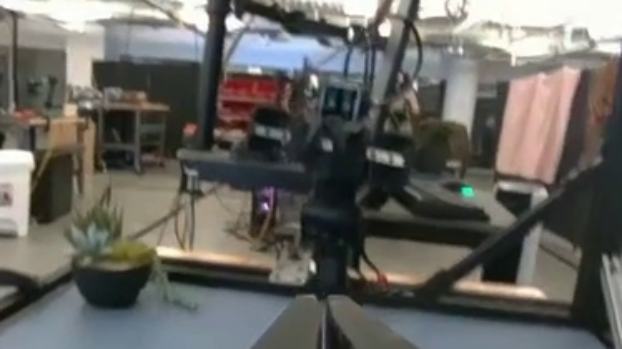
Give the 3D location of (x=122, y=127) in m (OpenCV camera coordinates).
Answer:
(-1.920, -0.478, 5.416)

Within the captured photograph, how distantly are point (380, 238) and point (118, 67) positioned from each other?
4773 millimetres

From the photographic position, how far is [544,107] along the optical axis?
5048mm

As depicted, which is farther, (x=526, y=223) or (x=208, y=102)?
(x=208, y=102)

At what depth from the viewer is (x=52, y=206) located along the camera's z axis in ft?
14.16

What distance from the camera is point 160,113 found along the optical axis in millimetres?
5429

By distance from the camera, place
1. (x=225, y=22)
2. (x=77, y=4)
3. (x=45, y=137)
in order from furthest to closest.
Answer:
(x=77, y=4), (x=45, y=137), (x=225, y=22)

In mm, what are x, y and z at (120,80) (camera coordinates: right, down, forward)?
(-1889, -925, 5317)

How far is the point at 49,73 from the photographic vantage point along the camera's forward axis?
16.708 ft

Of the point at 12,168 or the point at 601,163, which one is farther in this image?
the point at 12,168

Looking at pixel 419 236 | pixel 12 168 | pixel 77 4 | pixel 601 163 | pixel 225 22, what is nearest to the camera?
pixel 601 163

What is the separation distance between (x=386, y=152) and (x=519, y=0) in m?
4.58

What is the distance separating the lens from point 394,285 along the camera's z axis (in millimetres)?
794

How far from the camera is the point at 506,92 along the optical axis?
16.780ft

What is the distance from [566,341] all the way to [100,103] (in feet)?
16.87

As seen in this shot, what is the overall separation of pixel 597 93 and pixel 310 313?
17.477ft

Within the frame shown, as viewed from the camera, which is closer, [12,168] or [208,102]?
[208,102]

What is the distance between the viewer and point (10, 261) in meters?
3.44

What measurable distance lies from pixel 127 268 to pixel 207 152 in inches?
27.34

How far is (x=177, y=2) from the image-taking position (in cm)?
492.5

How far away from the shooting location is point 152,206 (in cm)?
472.0

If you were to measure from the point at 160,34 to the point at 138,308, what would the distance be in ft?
16.51

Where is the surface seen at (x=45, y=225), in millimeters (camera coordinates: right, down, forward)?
(-2215, 420, 4330)
